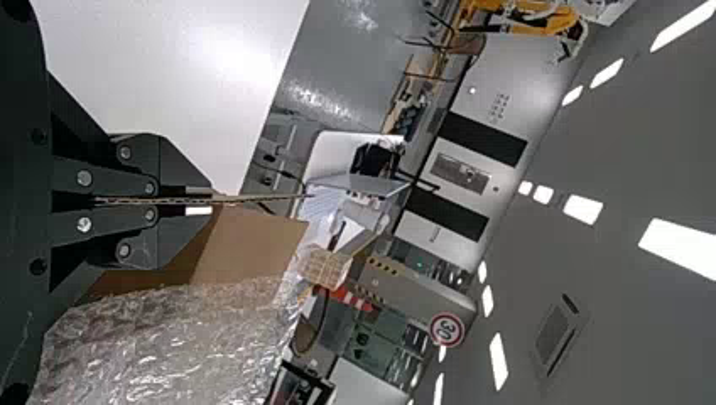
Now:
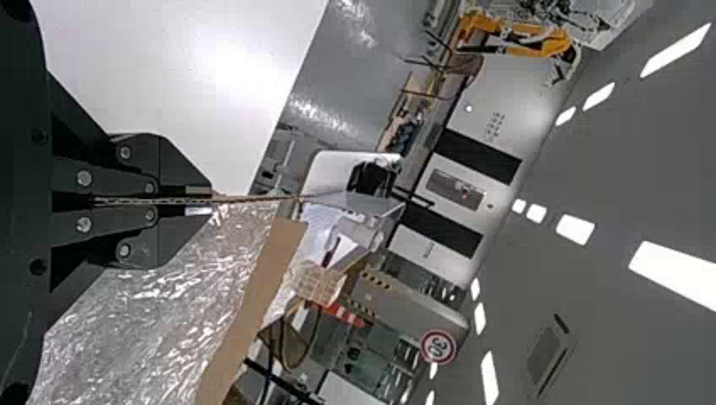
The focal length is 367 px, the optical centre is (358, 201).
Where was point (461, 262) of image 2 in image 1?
[468, 246]
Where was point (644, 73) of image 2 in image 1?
[654, 47]
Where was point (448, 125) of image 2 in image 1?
[451, 108]
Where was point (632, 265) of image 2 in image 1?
[642, 243]
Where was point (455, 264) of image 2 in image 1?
[461, 247]
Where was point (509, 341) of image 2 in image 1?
[517, 323]
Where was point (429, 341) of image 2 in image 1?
[438, 324]
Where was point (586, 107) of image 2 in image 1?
[594, 84]
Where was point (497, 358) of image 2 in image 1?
[505, 340]
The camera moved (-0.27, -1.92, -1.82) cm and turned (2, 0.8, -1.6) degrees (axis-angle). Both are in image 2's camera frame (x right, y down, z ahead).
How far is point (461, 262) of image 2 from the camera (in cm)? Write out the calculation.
Same point in image 1: (468, 246)
Lens distortion: small
Corrected for the turn = (468, 246) rotated by (-2, -0.8, 1.6) degrees = (462, 262)
Parallax in x = 462 − 461 = 1 px, too small to triangulate
Depth ≈ 1052.7 cm
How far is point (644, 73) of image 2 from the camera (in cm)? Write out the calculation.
Same point in image 1: (654, 47)
Lens distortion: small
Corrected for the turn = (654, 47) rotated by (-2, -0.8, 1.6) degrees = (646, 71)
Parallax in x = 646 − 644 = 2 px, too small to triangulate
Depth ≈ 512.2 cm
